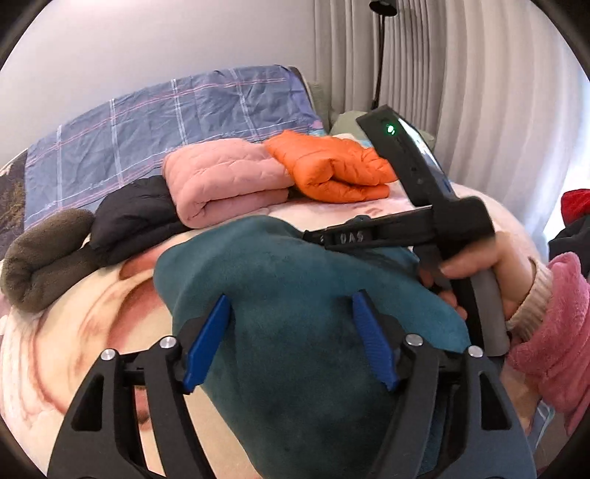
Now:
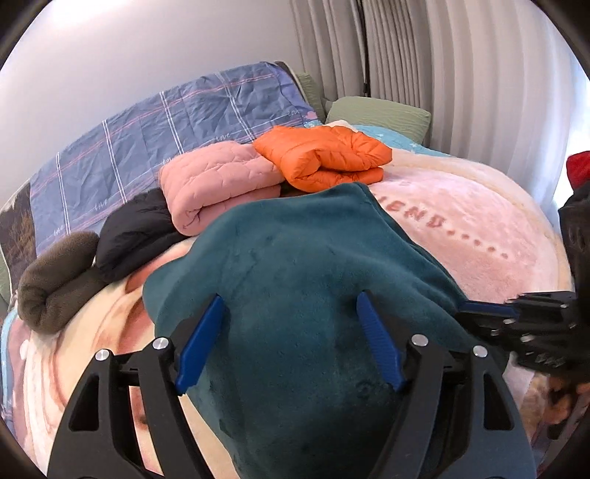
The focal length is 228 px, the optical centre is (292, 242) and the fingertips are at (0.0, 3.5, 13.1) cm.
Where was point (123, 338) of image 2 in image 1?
[114, 327]
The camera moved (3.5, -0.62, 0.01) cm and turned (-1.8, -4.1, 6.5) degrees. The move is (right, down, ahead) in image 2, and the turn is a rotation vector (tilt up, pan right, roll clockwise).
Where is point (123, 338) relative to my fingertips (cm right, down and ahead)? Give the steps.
Same point in image 1: (114, 327)
Lens distortion: too large to triangulate
Depth by eye ≈ 22.7 cm
Right of the camera ≈ -23.2 cm
Down from the camera ≈ 13.2 cm
Offset = (right, down, depth) - fingertips = (-23.2, 13.2, 22.7) - (0.0, 3.5, 13.1) = (-23.2, 9.7, 9.6) cm
Between the fingers? no
